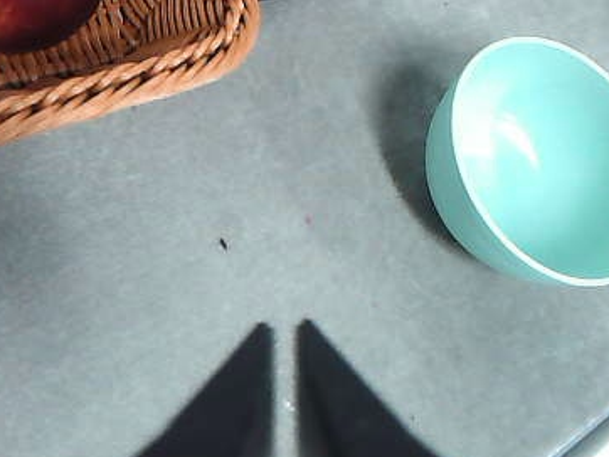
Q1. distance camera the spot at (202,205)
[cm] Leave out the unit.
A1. 33.3

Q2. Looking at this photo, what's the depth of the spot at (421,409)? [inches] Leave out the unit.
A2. 13.9

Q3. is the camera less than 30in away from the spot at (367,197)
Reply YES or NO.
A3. YES

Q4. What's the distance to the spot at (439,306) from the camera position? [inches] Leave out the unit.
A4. 14.7

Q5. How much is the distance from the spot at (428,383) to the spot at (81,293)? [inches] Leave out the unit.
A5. 6.3

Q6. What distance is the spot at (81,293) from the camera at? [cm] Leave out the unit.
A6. 30.3

